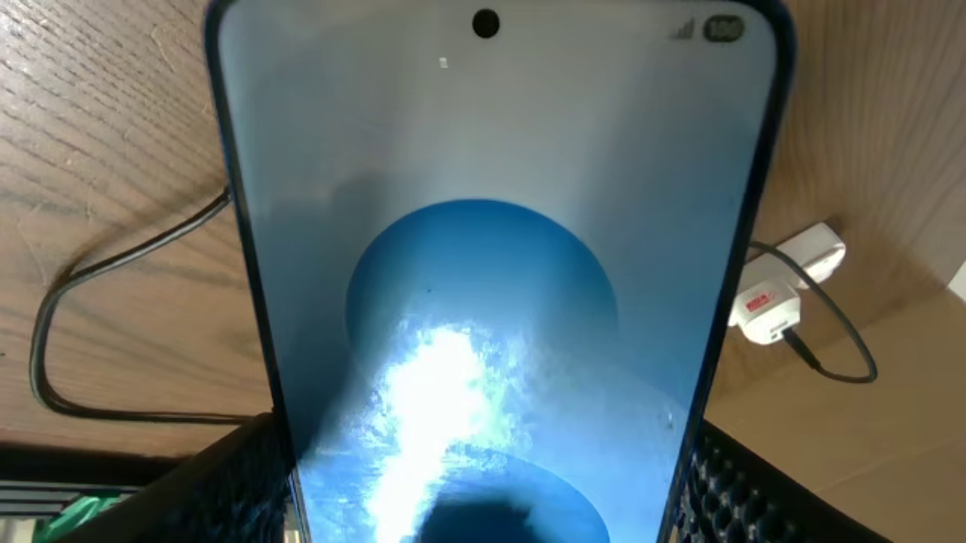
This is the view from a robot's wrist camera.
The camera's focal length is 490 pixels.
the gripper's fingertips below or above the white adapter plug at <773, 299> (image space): below
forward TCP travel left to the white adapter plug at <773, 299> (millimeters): 274
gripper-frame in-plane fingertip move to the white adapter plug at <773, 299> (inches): right: 9.1, then down: 4.8
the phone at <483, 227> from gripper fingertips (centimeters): 4.7
